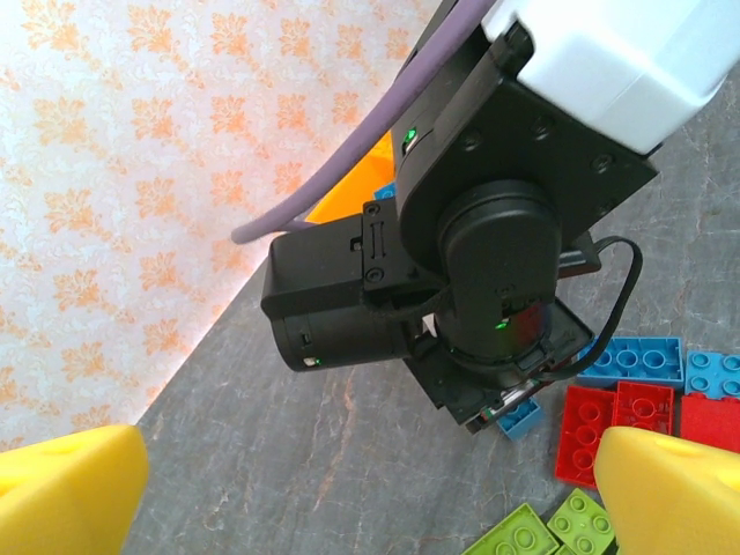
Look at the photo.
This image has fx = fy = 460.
Input: If I'm looking through this camera, how far away is pixel [266, 429]? Answer in cm. Just the number.
Output: 48.2
Input: Along the optical axis, what's the offset from pixel [78, 479] to pixel [458, 464]? Answer in cm. Just the number.
Output: 28.5
Input: Need the closer of pixel [21, 245] and pixel [391, 310] to the camera.
Output: pixel [391, 310]
Input: Length of the straight line joining pixel [78, 479] and pixel [47, 78]? Answer in cm. Just the number.
Output: 53.9
Input: Check whether the distance from the camera to pixel [472, 382] exceeds 52 cm.
Output: No.
